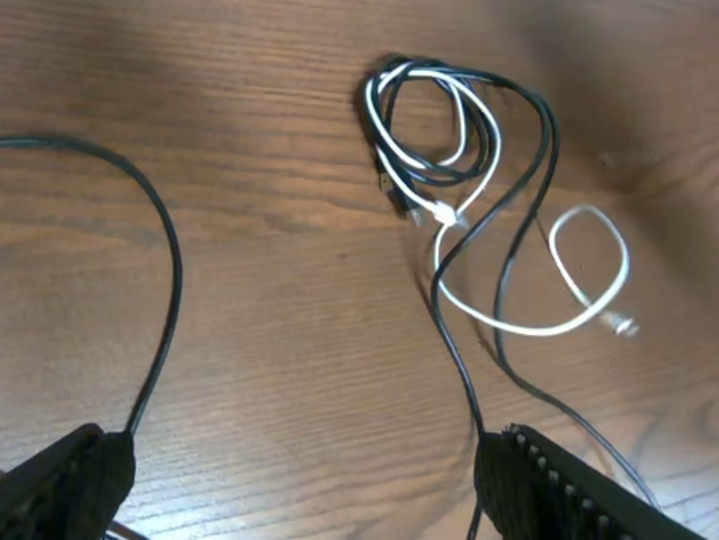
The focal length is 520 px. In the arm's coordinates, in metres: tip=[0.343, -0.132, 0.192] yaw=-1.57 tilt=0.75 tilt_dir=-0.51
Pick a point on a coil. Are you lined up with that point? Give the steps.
Coil: at (388, 130)
Spot straight below the gripper: (149, 394)
Error right in the image ~ 0.144 m
Error up in the image ~ 0.172 m
Image right, in the arm's axes = (cos(yaw), sin(yaw)) = (cos(-1.57), sin(-1.57)) = (0.001, -1.000)
Image up, in the arm's axes = (-sin(yaw), cos(yaw)) = (1.000, 0.001)
Move = error right * image right + error up * image up = 0.144 * (0.001, -1.000) + 0.172 * (1.000, 0.001) = (0.172, -0.144) m
Goal = tip + move = (0.343, -0.132) + (0.172, -0.144) = (0.515, -0.276) m
Length of the move = sqrt(0.172**2 + (-0.144)**2) = 0.224 m
Lined up (within 0.02 m)? 0.224 >= 0.02, so no
